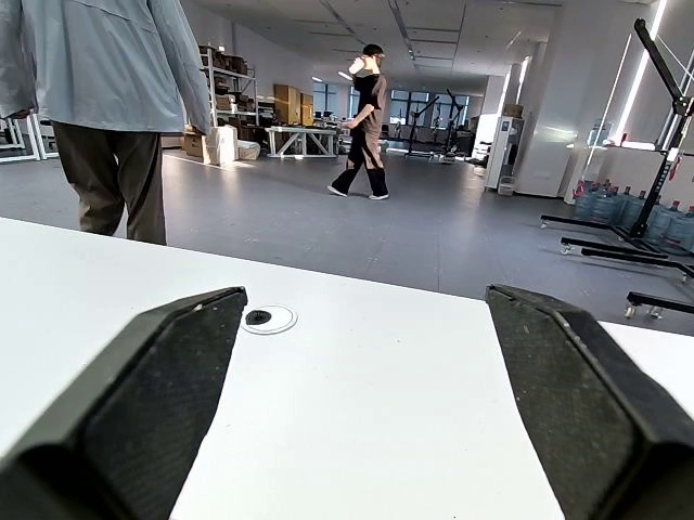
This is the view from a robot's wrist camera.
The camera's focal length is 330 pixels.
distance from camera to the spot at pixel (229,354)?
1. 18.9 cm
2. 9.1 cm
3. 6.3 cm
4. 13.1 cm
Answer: 2
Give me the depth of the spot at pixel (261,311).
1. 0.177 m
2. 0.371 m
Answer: 2
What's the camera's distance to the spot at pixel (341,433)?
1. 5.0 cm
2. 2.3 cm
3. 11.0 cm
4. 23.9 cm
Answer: 4
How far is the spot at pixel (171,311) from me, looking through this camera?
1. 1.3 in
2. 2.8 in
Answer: 2
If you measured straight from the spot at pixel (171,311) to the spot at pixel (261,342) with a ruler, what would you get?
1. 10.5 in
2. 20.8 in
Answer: 1
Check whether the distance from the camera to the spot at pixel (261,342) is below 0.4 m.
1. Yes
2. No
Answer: 1
